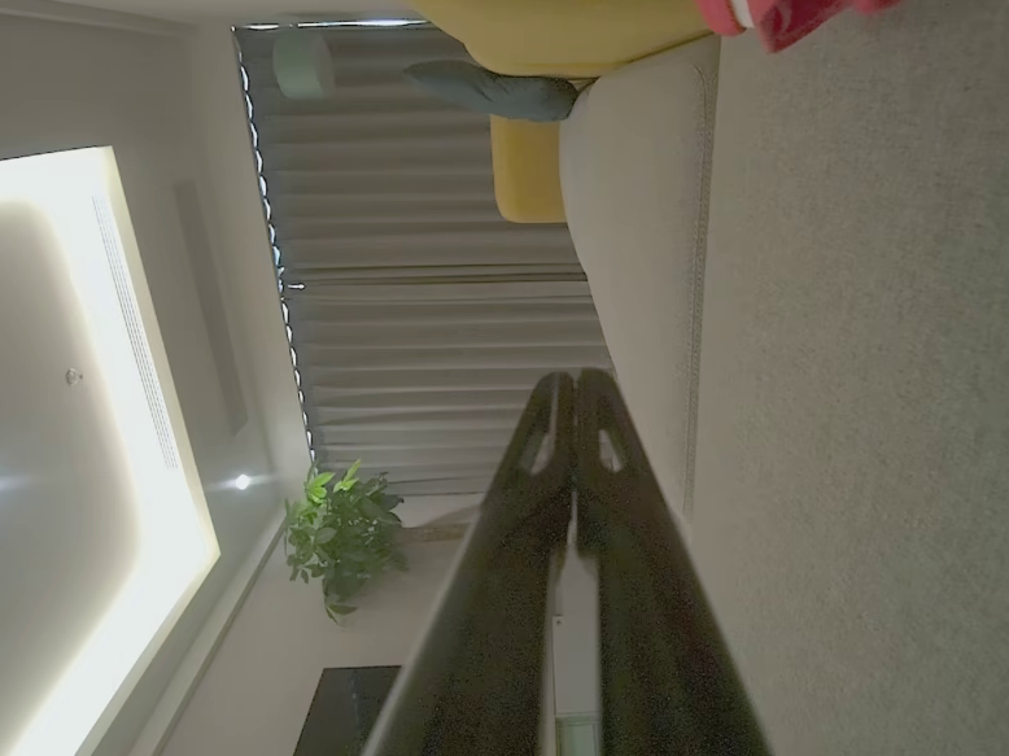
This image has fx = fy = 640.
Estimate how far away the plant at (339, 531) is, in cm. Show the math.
Physical span ≈ 71.4 cm
Endpoints: (292, 569), (390, 493)
Span in pixels = √((390 - 292)² + (569 - 493)²) = 124 px
Depth = focal length · physical span / span in pixels = 640 · 71.4 / 124 = 368.5 cm
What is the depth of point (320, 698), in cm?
292.2
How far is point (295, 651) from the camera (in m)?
3.225
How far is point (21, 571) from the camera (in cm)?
230.2
